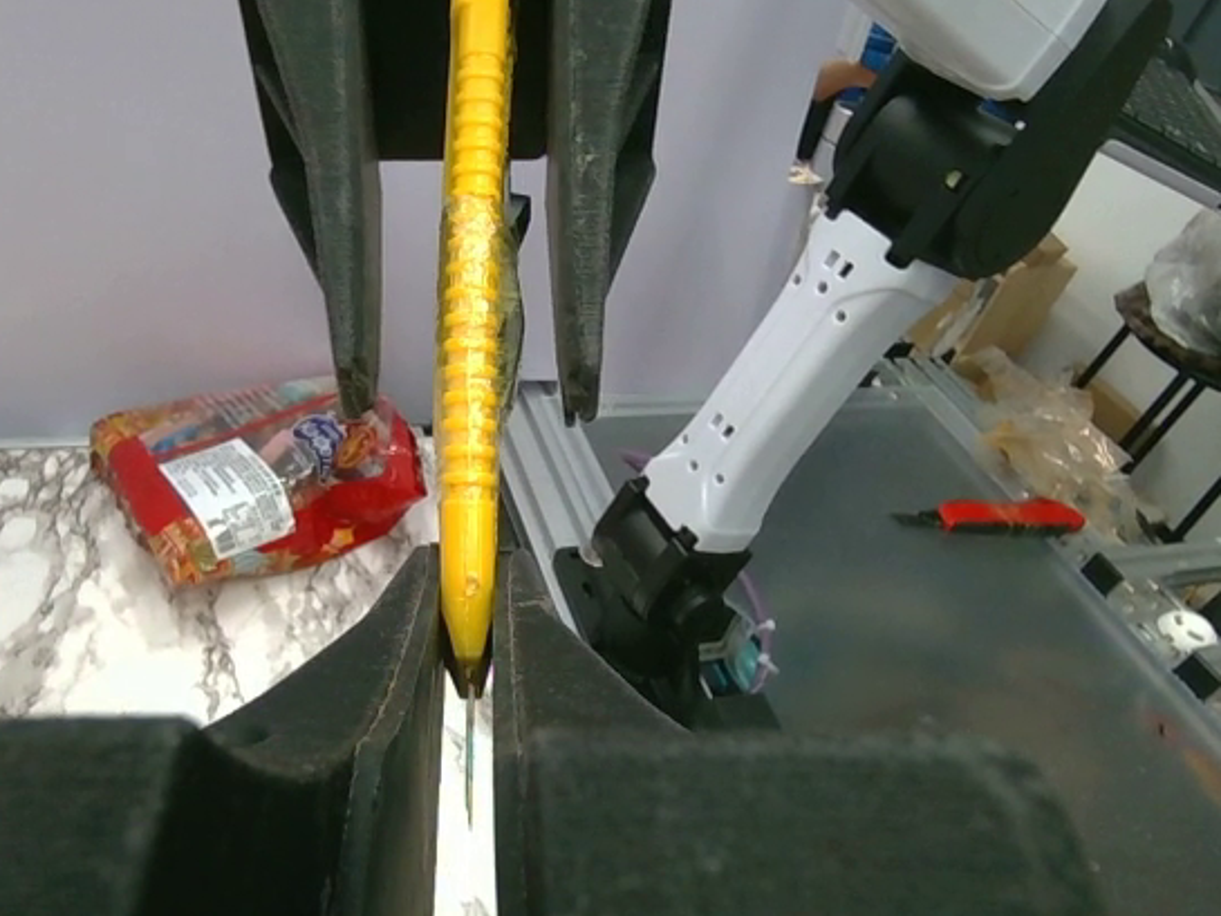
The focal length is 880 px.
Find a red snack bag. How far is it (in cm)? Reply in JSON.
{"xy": [252, 480], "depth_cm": 59.3}
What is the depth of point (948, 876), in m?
0.030
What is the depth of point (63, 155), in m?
0.585
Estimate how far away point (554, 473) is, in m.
0.762
